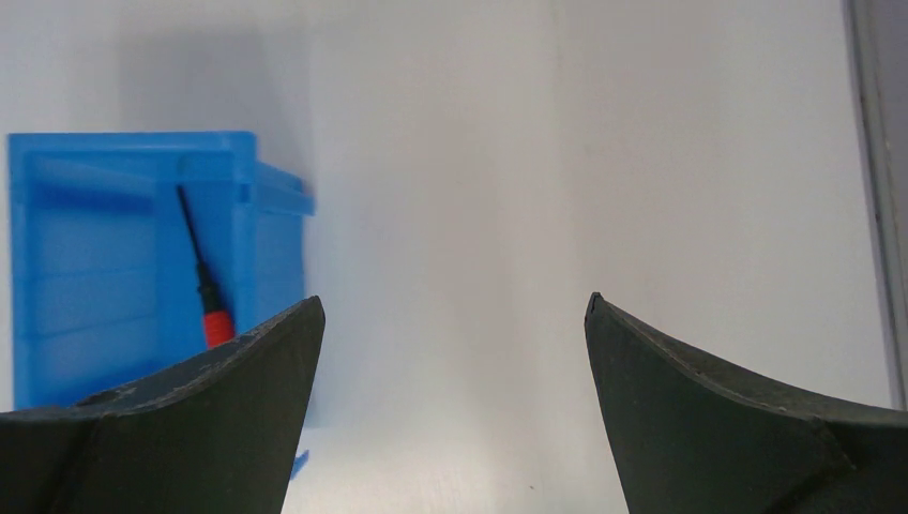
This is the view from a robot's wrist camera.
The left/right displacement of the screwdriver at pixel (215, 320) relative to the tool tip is 193mm to the left.
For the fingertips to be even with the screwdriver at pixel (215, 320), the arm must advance 111mm.
